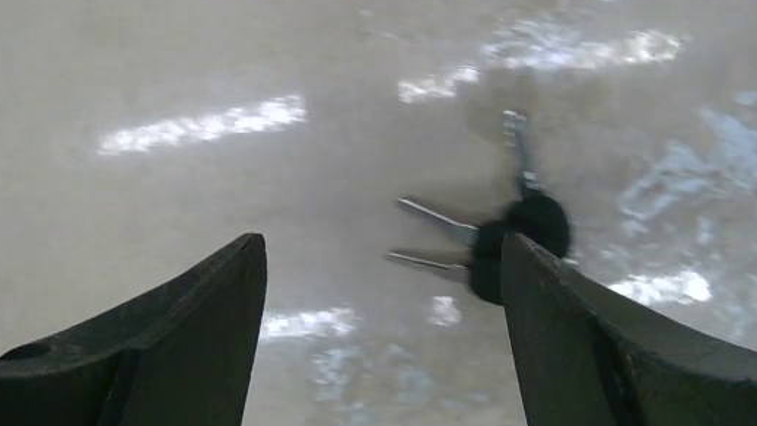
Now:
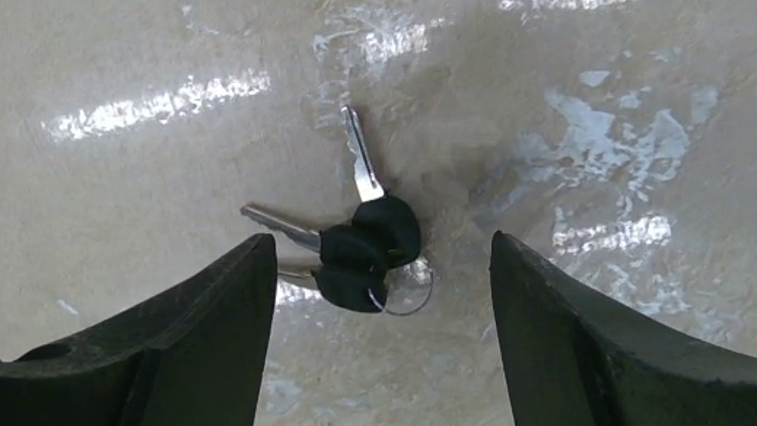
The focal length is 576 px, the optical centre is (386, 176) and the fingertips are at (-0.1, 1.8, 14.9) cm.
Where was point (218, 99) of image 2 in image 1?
[386, 97]
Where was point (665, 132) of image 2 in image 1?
out of view
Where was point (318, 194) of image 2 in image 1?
[474, 191]
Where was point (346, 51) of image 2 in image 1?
[514, 61]
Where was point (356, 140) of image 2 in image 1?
[516, 143]
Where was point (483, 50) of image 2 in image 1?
[643, 67]
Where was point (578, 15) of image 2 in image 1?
[737, 40]
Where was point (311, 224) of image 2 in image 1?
[464, 218]
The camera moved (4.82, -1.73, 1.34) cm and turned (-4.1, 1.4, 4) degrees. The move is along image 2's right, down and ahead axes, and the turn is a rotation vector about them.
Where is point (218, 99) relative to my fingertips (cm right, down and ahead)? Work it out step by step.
Same point in image 1: (386, 97)
Lens distortion: small
With the camera's turn undone = (386, 97) rotated by (4.1, -1.4, -4) degrees = (365, 55)
Parallax in x = 365 - 218 = 147 px
Pixels from centre = 365 - 386 = -21 px
Depth = (focal length * move right - pixels from centre * move ahead) / parallax = (576 * 4.82 - (-21) * 1.34) / 147 = (2776.32 - (-28.14)) / 147 = 2804.46 / 147 = 19.1 cm
Right of the camera = (x - centre x) * depth / focal length = (218 - 386) * 19.1 / 576 = -5.6 cm
Down from the camera = (y - centre y) * depth / focal length = (99 - 176) * 19.1 / 576 = -2.6 cm
From the fingertips = (right, down, depth) - fingertips = (-5.6, -2.6, 19.1) - (-0.1, 1.8, 14.9) = (-5.5, -4.4, 4.2) cm
If I closed now, would that point be between the fingertips? no
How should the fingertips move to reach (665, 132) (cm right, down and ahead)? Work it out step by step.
Same point in image 1: out of view, so can't triangulate
Depth ≈ 17.2 cm
Right of the camera = (x - centre x) * depth / focal length = (665 - 386) * 17.2 / 576 = 8.3 cm
Down from the camera = (y - centre y) * depth / focal length = (132 - 176) * 17.2 / 576 = -1.3 cm
From the fingertips = (right, down, depth) - fingertips = (8.3, -1.3, 17.2) - (-0.1, 1.8, 14.9) = (8.4, -3.1, 2.3) cm
If I closed now, would that point be between the fingertips? no
